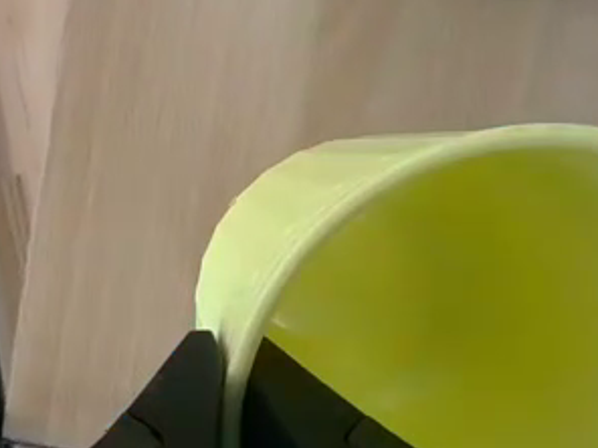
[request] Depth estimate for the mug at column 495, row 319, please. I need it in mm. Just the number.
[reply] 152
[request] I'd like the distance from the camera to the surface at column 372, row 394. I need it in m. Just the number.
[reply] 0.156
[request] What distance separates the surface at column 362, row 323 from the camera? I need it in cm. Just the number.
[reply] 15.8
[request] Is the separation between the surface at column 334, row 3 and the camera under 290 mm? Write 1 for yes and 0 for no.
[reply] 1
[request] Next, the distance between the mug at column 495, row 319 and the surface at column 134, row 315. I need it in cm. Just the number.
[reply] 10.1
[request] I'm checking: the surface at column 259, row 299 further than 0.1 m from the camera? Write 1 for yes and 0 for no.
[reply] 0
